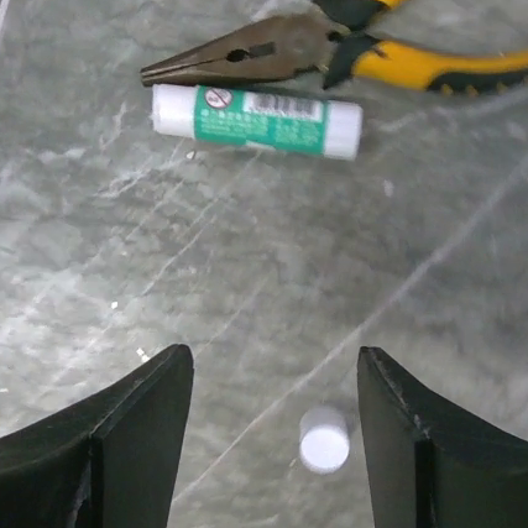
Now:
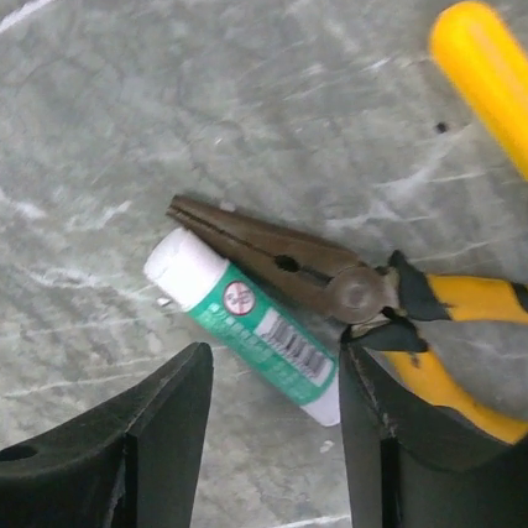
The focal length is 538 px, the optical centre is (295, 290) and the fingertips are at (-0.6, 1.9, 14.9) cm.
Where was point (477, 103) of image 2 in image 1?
out of view
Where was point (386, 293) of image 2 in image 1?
[320, 23]
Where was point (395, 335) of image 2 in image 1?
[352, 48]
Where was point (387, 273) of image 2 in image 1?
[310, 10]
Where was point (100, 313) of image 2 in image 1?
[158, 192]
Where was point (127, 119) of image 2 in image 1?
[87, 50]
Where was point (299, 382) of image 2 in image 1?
[304, 127]
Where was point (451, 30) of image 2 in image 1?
out of view
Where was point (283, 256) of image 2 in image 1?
[231, 52]
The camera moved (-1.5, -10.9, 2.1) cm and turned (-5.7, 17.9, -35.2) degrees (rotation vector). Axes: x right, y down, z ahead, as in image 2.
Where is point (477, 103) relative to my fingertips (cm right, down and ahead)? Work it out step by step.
Match in image 1: out of view, so can't triangulate
Depth by eye ≈ 14.8 cm
Right of the camera = (x − centre x) × depth ÷ focal length = (477 − 295) × 14.8 ÷ 538 = 5.0 cm
Down from the camera = (y − centre y) × depth ÷ focal length = (103 − 290) × 14.8 ÷ 538 = -5.1 cm
Offset = (right, down, depth) − fingertips = (5.0, -5.1, 14.8) − (-0.6, 1.9, 14.9) = (5.6, -7.0, -0.1) cm
If I closed now, would that point be between the fingertips? no
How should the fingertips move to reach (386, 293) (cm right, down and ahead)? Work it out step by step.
Match in image 1: (320, 23)
Lens distortion: small
Corrected for the turn = (320, 23) rotated by (5.7, -17.9, 35.2) degrees = (332, -24)
Disparity in y = -24 − 293 = -317 px
Pixels from centre = -24 − 290 = -314 px
Depth = (focal length × move down − pixels from centre × move ahead) ÷ disparity = (538 × (-10.9) − (-314) × 2.1) ÷ (-317) = (-5864.2 − (-659.4)) ÷ (-317) = -5204.8 ÷ (-317) = 16.4 cm
Right of the camera = (x − centre x) × depth ÷ focal length = (386 − 295) × 16.4 ÷ 538 = 2.8 cm
Down from the camera = (y − centre y) × depth ÷ focal length = (293 − 290) × 16.4 ÷ 538 = 0.1 cm
Offset = (right, down, depth) − fingertips = (2.8, 0.1, 16.4) − (-0.6, 1.9, 14.9) = (3.4, -1.8, 1.5) cm
If I closed now, would that point be between the fingertips? no
